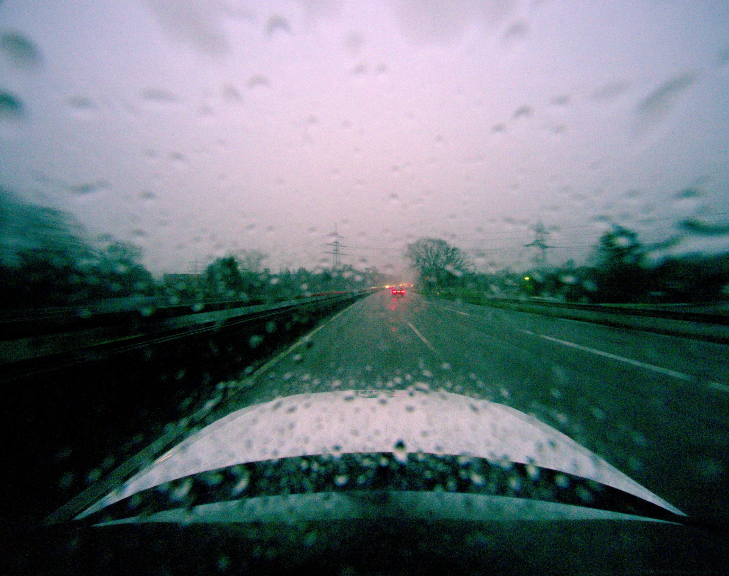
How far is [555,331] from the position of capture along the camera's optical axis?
30.9 feet

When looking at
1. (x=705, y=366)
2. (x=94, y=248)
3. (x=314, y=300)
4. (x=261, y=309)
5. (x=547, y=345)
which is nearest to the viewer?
(x=705, y=366)

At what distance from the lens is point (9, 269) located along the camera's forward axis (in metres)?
15.3

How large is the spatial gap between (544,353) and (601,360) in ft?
3.35

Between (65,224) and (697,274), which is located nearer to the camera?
(65,224)

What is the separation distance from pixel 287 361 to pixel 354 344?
228cm

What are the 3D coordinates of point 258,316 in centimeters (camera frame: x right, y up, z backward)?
(-350, -95, -863)

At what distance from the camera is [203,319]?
5925 mm

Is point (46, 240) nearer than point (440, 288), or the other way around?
point (46, 240)

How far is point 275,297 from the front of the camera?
962 cm

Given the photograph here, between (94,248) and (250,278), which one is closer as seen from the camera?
(94,248)

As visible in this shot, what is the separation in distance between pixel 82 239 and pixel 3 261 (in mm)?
3822

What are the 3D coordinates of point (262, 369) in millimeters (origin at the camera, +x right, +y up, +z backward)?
(-2042, -1574, -5223)

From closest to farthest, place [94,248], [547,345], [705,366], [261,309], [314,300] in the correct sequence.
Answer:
[705,366] < [547,345] < [261,309] < [314,300] < [94,248]

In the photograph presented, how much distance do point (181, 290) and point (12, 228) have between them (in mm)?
17291

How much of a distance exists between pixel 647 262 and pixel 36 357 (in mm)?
61321

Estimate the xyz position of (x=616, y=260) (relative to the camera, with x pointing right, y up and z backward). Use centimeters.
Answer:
(4284, 437, -4724)

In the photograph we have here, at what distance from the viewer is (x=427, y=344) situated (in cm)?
746

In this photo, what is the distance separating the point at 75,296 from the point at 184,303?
2163 cm

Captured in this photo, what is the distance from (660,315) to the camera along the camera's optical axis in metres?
9.62

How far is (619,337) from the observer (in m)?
8.26

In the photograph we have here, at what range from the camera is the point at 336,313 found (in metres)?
16.5

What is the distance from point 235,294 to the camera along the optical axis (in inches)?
1674
